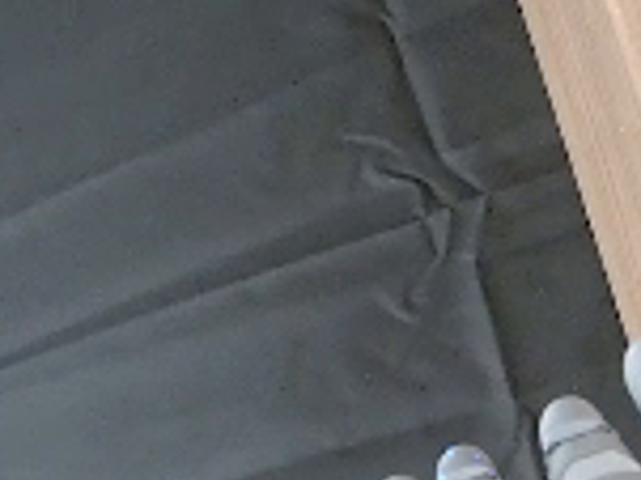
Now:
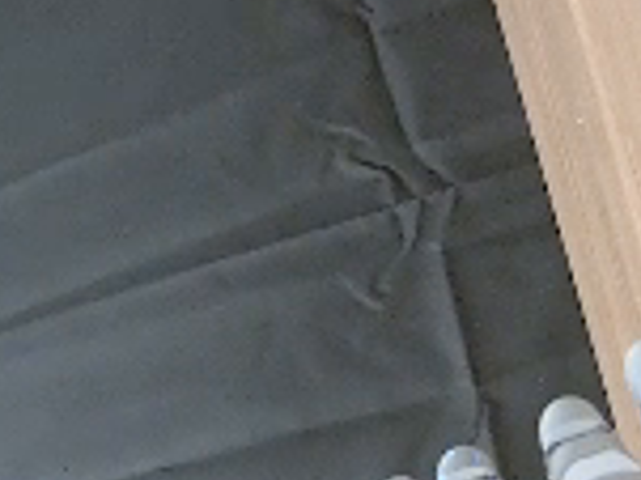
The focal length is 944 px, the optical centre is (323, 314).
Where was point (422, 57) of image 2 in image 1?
[448, 64]
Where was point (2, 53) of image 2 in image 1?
[21, 73]
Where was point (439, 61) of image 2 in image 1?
[466, 67]
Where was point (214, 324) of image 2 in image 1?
[246, 343]
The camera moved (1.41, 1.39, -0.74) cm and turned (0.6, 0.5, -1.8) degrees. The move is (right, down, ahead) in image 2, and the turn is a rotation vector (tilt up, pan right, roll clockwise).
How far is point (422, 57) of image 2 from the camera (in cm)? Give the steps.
Same point in image 1: (448, 64)
Lens distortion: small, but non-square pixels can throw off triangulation
Depth ≈ 56.5 cm
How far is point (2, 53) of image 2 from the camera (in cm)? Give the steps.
Same point in image 1: (21, 73)
Lens distortion: small, but non-square pixels can throw off triangulation
Depth ≈ 61.5 cm
